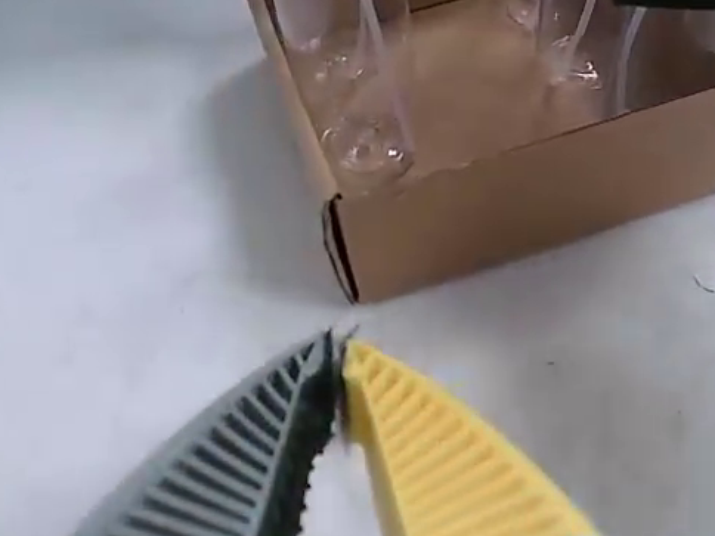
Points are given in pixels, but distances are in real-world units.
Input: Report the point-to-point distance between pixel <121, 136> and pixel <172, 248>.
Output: approx. 9.2 centimetres
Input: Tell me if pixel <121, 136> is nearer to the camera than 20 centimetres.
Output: no
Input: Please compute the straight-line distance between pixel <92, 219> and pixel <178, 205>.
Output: approx. 4.1 centimetres
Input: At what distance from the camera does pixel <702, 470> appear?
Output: approx. 20.3 centimetres
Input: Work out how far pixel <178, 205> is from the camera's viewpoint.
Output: approx. 30.9 centimetres
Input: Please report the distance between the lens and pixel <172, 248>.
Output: approx. 29.2 centimetres
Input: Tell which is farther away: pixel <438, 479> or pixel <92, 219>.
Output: pixel <92, 219>
